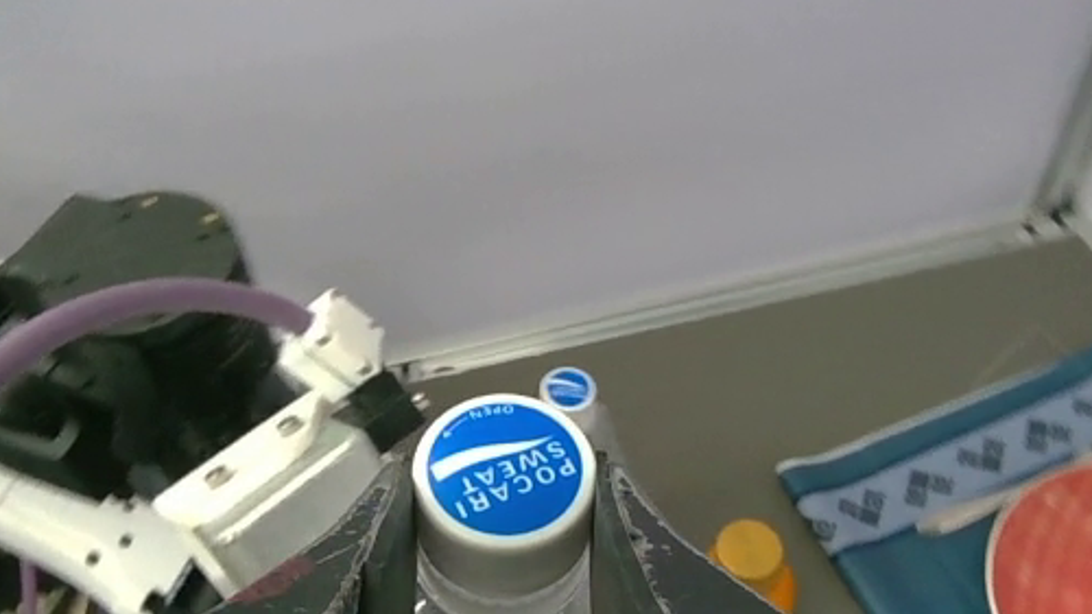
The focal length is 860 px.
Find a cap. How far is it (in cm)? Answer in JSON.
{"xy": [503, 466], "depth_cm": 13.1}
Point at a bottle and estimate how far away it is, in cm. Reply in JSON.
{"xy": [745, 547], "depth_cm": 50.5}
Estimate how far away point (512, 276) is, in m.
0.801
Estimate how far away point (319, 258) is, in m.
0.748
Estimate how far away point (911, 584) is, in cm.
59.0
